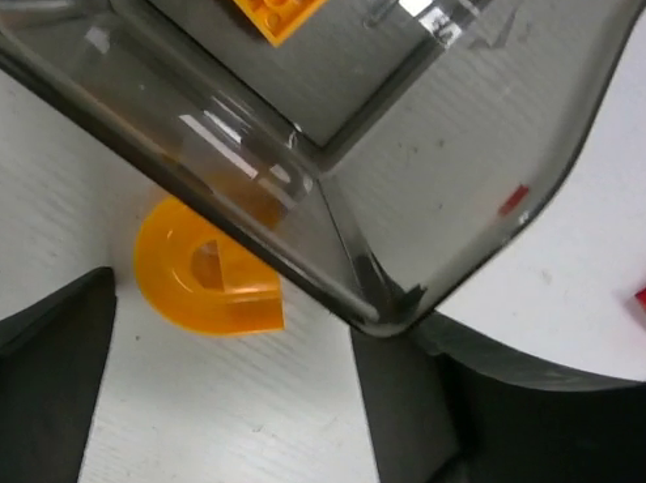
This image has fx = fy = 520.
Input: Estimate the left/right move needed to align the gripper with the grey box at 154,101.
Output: From here, 0.011 meters left.
